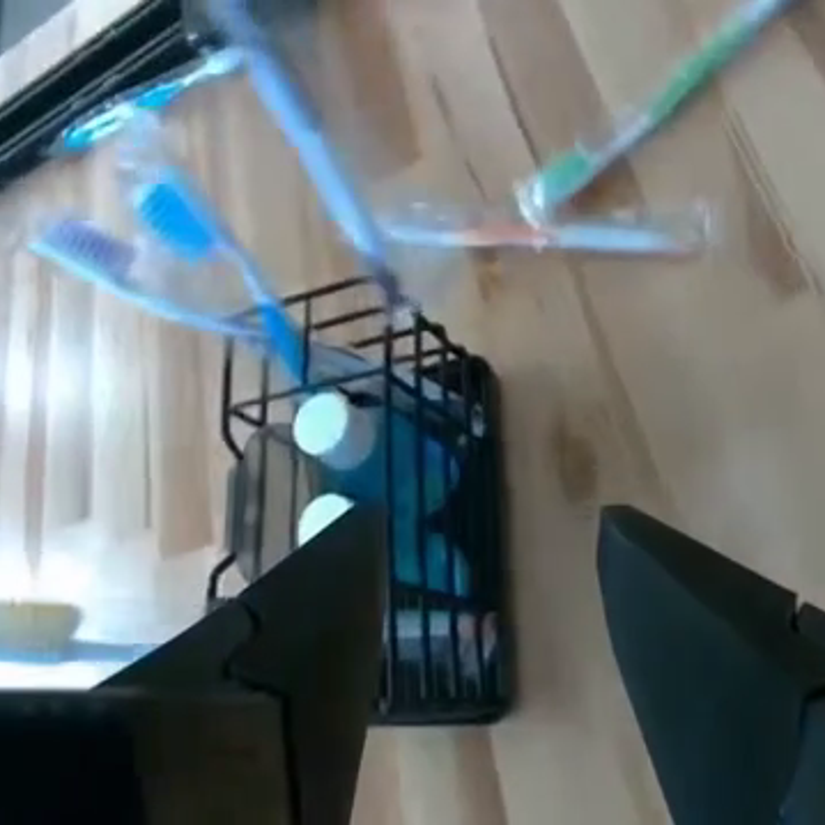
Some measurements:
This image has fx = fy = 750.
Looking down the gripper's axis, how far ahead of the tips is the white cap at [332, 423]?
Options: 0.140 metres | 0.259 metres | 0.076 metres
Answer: 0.140 metres
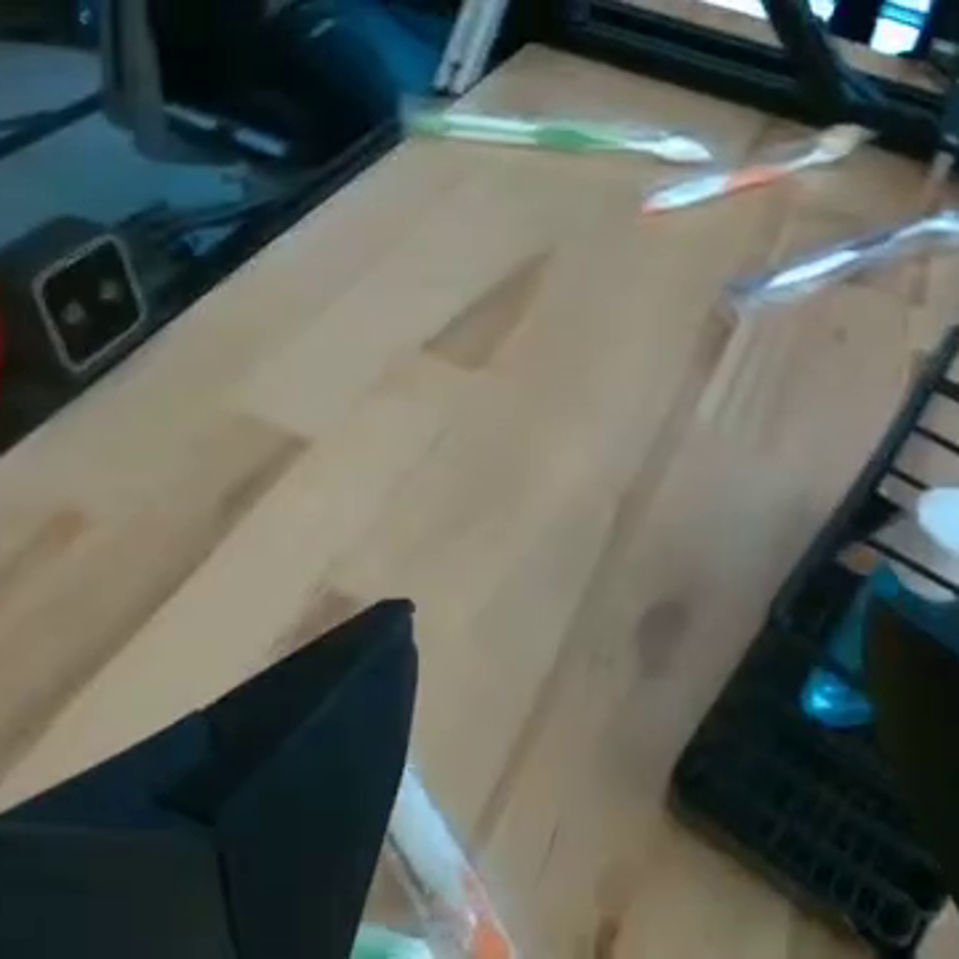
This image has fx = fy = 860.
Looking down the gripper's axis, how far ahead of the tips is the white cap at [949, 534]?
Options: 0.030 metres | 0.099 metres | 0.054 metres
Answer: 0.099 metres
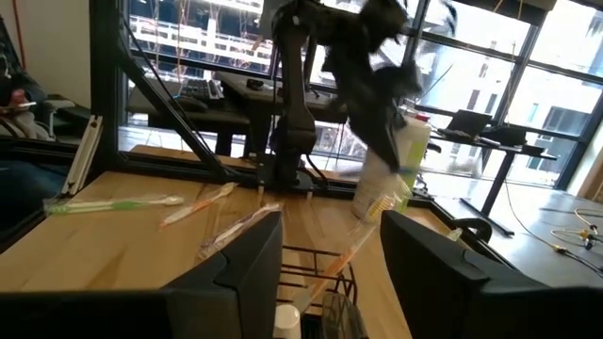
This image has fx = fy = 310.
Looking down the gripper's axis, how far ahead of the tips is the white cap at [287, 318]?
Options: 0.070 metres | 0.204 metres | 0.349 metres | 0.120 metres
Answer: 0.070 metres
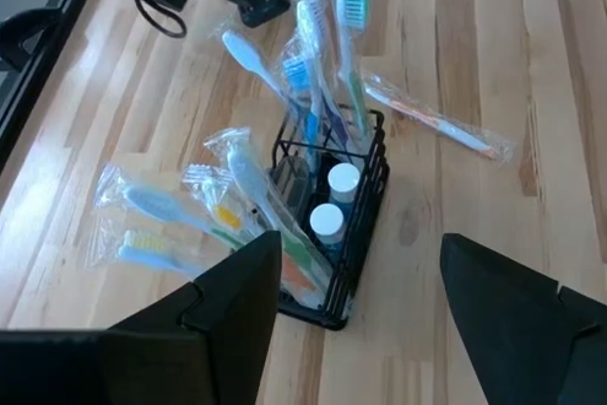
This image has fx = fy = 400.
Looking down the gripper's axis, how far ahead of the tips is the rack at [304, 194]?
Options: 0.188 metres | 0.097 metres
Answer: 0.188 metres
